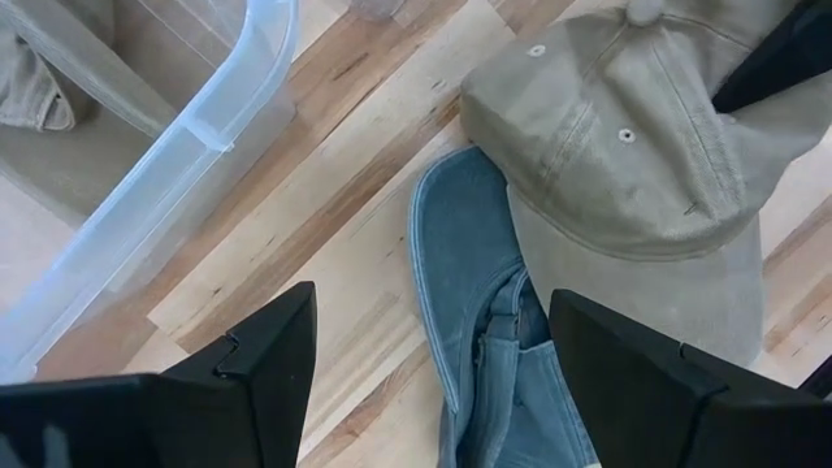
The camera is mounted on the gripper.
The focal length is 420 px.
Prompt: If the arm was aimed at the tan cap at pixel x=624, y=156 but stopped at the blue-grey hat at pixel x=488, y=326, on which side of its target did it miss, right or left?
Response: Left

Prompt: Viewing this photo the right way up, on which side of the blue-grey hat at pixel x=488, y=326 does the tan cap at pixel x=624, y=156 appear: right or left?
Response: Right

